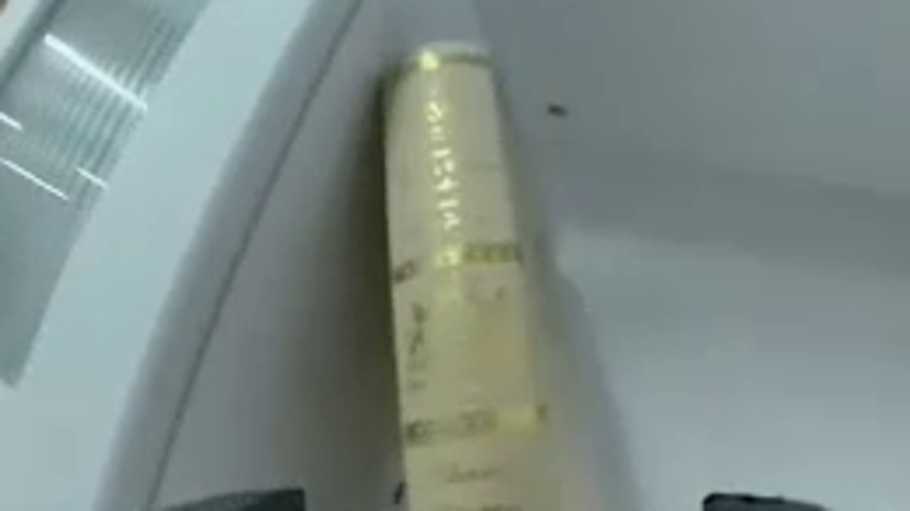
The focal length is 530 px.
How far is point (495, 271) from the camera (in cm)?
15.9
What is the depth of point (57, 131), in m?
0.20
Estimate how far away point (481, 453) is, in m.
0.14
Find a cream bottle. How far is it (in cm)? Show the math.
Pixel: (474, 411)
Edges: (399, 415), (549, 399)
Span in pixels = √((549 − 399)² + (415 − 399)²) = 151 px
Physical span ≈ 4.3 cm
Depth = focal length × physical span / span in pixels = 530 × 4.3 / 151 = 15.1 cm
